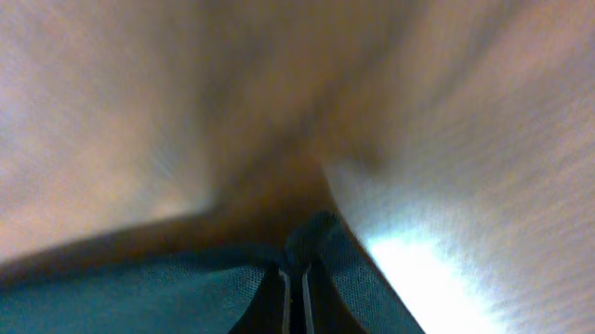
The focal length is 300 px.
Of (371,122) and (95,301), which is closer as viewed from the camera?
(371,122)

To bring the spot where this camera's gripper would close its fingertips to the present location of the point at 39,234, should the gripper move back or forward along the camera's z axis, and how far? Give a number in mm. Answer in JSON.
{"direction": "forward", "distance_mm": 21}

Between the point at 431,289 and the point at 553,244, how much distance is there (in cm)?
4.1

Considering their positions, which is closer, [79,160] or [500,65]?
[500,65]

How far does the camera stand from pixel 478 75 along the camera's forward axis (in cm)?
8.6

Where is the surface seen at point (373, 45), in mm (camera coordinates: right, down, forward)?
(22, -34, 86)

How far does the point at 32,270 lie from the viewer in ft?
0.396

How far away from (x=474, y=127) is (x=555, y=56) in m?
0.027

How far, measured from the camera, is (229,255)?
0.354 ft

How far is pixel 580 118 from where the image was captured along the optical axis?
8.6cm

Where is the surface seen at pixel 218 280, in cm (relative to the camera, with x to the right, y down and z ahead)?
(-2.8, 4.3, 11.2)

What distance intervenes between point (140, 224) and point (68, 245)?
0.033m

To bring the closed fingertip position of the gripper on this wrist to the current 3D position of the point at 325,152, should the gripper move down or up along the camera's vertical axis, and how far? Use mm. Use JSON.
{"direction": "up", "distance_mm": 39}

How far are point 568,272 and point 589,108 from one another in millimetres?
55

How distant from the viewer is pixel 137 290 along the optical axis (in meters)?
0.115

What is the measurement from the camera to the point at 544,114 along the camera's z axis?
0.285 feet

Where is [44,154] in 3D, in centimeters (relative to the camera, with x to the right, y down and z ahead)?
(-8.9, -0.4, 10.6)

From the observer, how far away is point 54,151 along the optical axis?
10.5cm

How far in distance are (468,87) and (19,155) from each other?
5.95 inches

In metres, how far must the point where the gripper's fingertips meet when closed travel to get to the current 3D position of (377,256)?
0.031

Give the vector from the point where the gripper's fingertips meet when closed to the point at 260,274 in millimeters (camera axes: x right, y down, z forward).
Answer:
(-12, 4, 13)

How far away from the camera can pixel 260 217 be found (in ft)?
0.344

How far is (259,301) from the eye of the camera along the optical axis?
65 millimetres

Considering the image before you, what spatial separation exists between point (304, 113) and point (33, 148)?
3.79 inches
